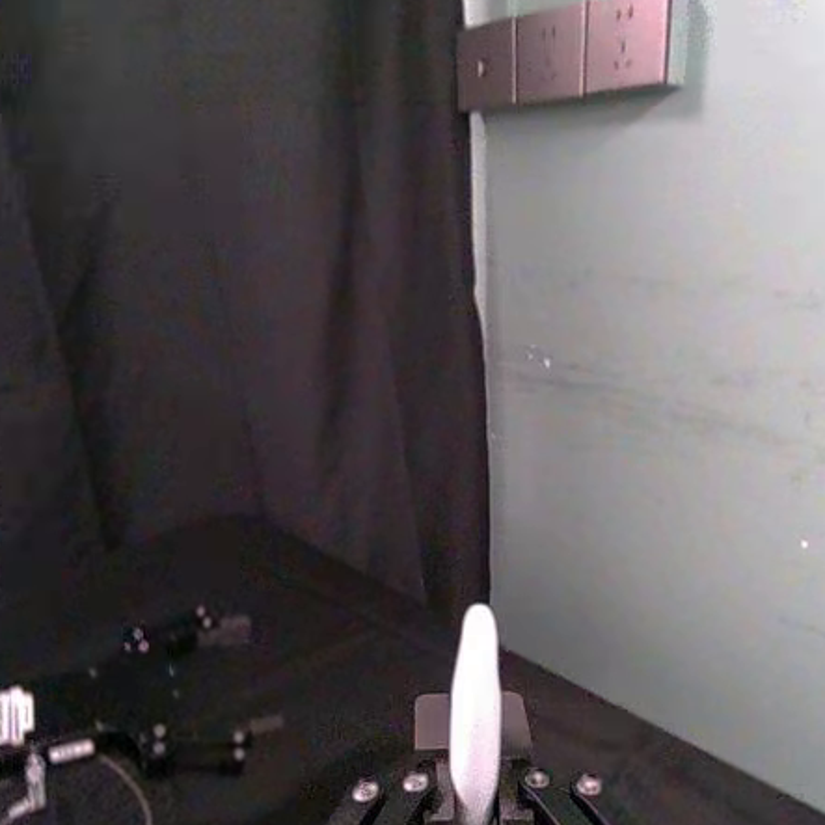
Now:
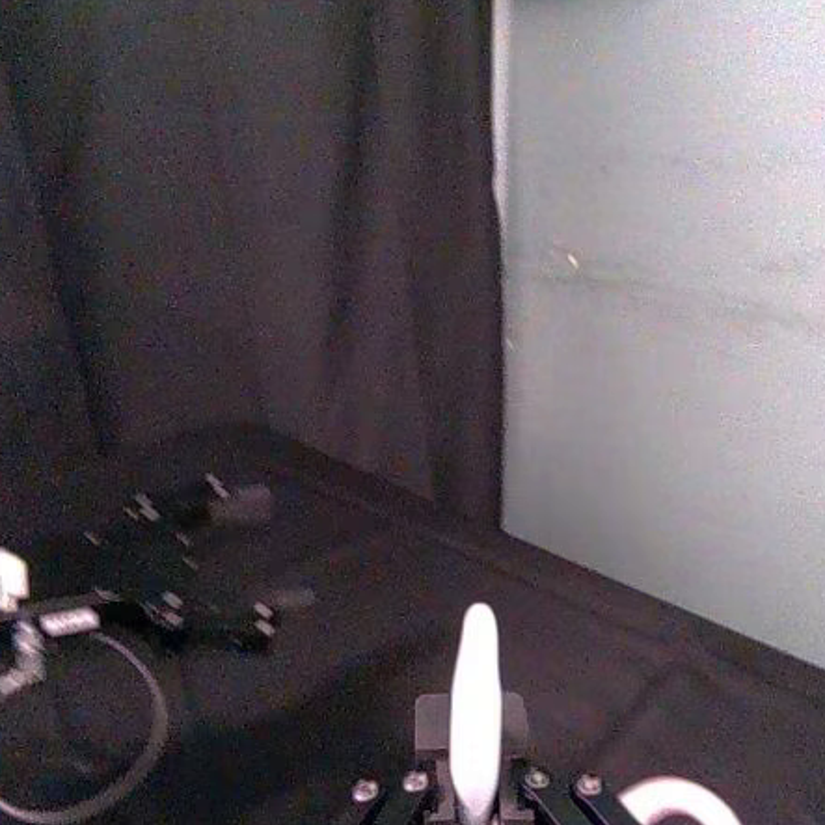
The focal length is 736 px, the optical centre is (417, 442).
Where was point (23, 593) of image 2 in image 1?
[30, 726]
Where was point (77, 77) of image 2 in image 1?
[92, 217]
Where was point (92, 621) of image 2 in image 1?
[89, 749]
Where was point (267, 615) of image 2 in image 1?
[241, 741]
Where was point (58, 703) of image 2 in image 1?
[59, 813]
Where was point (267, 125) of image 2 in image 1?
[263, 249]
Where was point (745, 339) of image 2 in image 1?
[705, 443]
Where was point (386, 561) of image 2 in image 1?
[364, 663]
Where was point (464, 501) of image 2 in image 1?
[452, 583]
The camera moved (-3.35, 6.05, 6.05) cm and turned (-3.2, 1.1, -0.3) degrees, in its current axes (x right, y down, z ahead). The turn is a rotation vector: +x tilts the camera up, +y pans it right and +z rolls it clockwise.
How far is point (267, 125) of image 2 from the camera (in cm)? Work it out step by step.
Match in image 1: (263, 249)
Lens distortion: small
Without the rotation = (263, 249) rotated by (3.2, -1.1, 0.3) degrees = (247, 203)
Shift in y = 203 - 125 = 78 px
Pixels from centre = 203 - 442 = -239 px
Depth = (focal length × move down - pixels from centre × move ahead) / shift = (736 × 6.05 - (-239) × 6.05) / 78 = (4452.8 - (-1445.95)) / 78 = 5898.75 / 78 = 75.6 cm
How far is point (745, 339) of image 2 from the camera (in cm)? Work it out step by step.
Match in image 1: (705, 443)
Lens distortion: small
Without the rotation = (705, 443) rotated by (3.2, -1.1, 0.3) degrees = (689, 403)
Shift in y = 403 - 339 = 64 px
Pixels from centre = 403 - 442 = -39 px
Depth = (focal length × move down - pixels from centre × move ahead) / shift = (736 × 6.05 - (-39) × 6.05) / 64 = (4452.8 - (-235.95)) / 64 = 4688.75 / 64 = 73.3 cm
